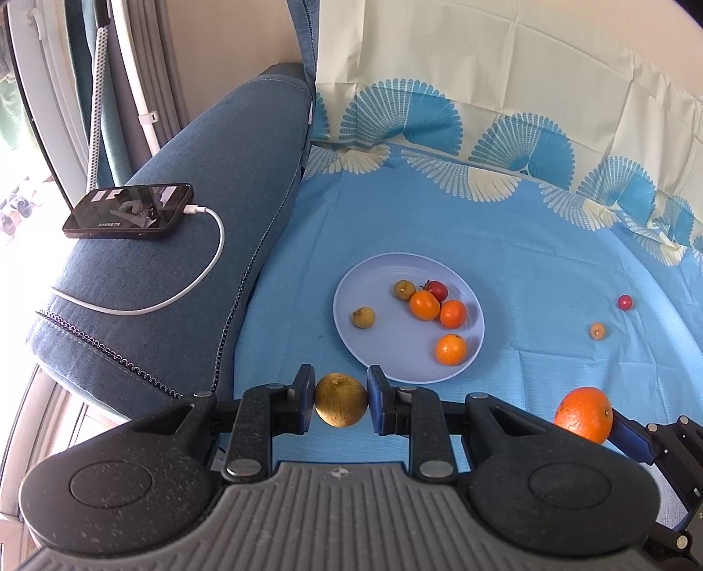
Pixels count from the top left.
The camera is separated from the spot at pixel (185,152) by 14.6in.
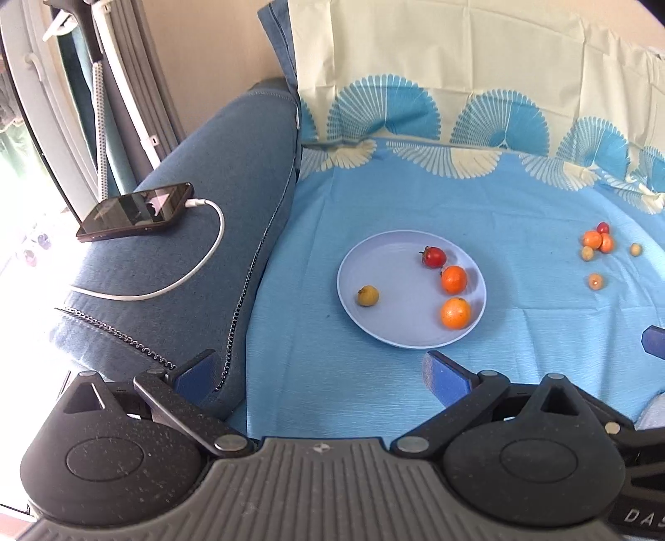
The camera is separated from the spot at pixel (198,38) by 26.2in.
